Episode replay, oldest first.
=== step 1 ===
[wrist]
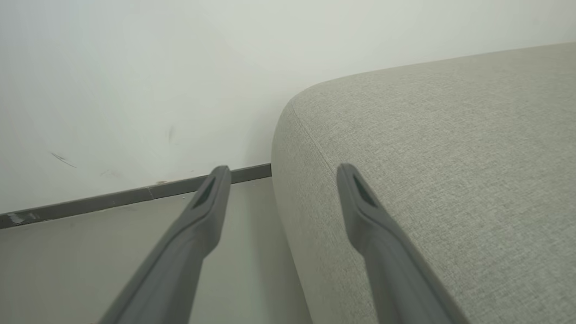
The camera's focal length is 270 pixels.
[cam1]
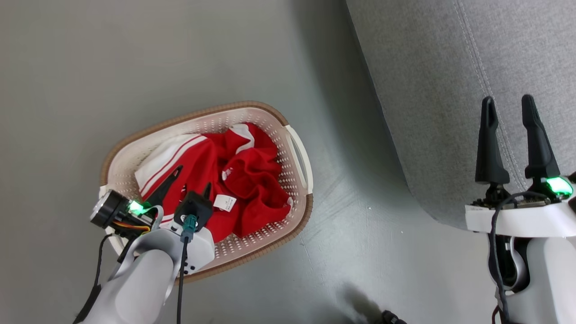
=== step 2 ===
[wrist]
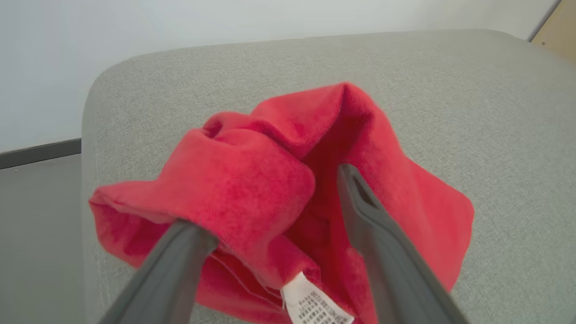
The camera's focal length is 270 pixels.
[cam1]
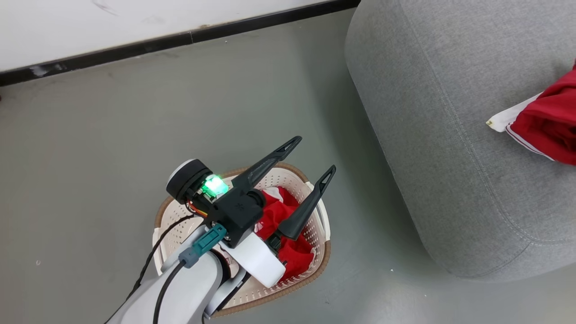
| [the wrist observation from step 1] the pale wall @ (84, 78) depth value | 55.3 centimetres |
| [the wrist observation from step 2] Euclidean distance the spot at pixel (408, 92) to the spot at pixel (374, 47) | 13.3 centimetres |
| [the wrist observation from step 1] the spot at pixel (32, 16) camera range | 47.4 centimetres |
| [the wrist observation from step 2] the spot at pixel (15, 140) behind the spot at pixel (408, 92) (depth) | 22.1 centimetres |
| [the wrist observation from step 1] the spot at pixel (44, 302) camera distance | 50.9 centimetres |
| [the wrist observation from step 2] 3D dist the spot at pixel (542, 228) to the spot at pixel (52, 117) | 86.0 centimetres |
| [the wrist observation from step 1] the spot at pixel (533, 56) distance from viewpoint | 42.3 centimetres |
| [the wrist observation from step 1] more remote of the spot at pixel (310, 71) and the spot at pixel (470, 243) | the spot at pixel (310, 71) |
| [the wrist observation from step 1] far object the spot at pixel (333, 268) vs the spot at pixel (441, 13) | the spot at pixel (441, 13) |
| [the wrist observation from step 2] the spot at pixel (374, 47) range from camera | 45.2 centimetres |
